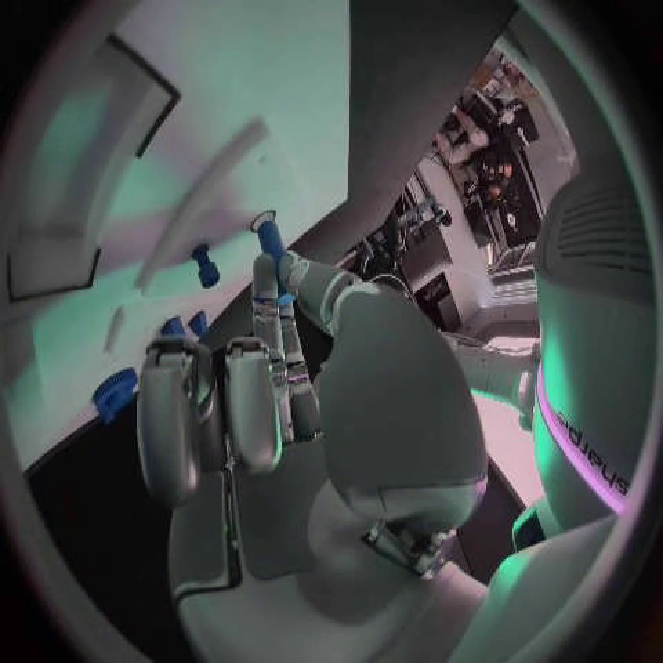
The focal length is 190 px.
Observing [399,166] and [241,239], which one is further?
[399,166]

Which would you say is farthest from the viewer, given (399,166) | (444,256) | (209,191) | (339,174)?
(444,256)

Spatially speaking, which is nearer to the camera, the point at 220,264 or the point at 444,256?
the point at 220,264

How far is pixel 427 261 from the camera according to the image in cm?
138.2

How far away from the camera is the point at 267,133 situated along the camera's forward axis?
7.0 cm

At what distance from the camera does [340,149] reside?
121mm

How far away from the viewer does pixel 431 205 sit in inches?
47.34

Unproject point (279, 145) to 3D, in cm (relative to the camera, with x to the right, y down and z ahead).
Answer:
(-2.7, -8.3, 8.3)

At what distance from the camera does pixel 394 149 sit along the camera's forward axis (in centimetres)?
16.8

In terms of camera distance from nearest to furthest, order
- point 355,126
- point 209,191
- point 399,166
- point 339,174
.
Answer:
point 209,191 → point 355,126 → point 339,174 → point 399,166

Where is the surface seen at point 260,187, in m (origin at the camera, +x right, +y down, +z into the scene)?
(-0.043, -0.073, 0.101)

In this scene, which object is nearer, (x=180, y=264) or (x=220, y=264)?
(x=180, y=264)

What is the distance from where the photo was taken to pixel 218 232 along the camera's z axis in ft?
0.341

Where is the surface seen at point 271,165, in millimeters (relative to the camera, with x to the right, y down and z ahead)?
(-34, -79, 92)

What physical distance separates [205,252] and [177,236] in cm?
2.4

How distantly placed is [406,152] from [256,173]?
0.212 m

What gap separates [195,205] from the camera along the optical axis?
0.236 ft

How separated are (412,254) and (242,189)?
1.552 meters

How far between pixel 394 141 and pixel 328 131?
10.6 cm

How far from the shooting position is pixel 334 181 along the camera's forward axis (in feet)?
0.526

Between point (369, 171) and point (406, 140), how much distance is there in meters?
0.055

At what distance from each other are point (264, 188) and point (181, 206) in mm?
56

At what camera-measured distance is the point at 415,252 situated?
1.378 m
